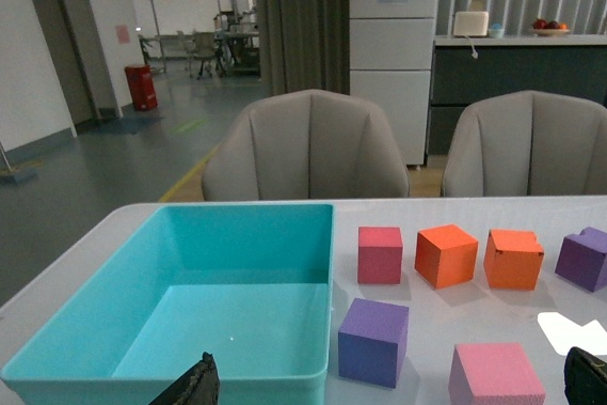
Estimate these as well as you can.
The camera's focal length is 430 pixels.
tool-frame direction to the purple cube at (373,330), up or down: Down.
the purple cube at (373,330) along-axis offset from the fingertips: 238 millimeters.
